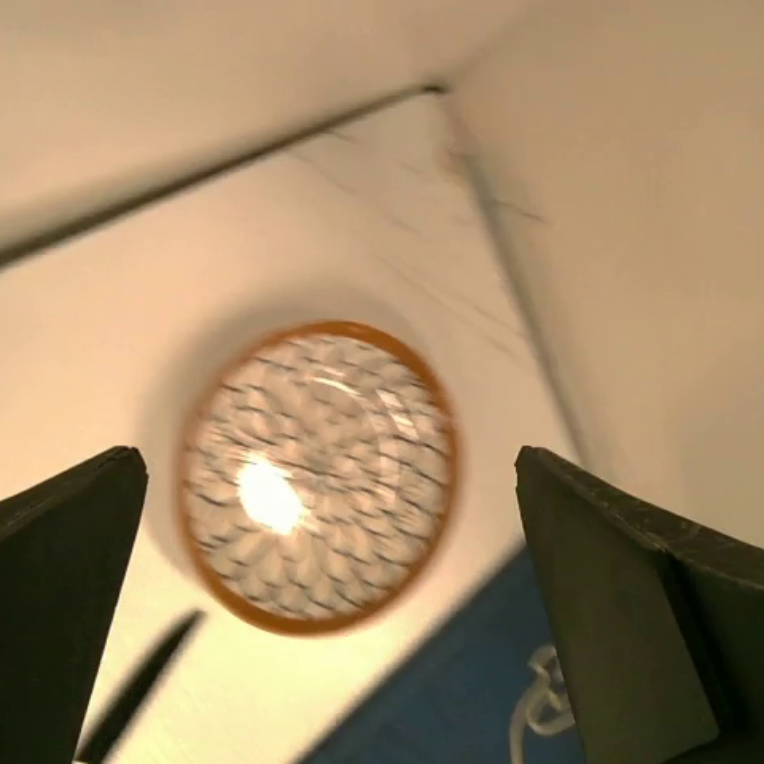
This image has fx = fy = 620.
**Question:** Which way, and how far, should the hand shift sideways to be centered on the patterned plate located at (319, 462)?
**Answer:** Estimate: 1.7 centimeters to the left.

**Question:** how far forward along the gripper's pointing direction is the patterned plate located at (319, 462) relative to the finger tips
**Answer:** 15.4 centimeters from the fingertips.

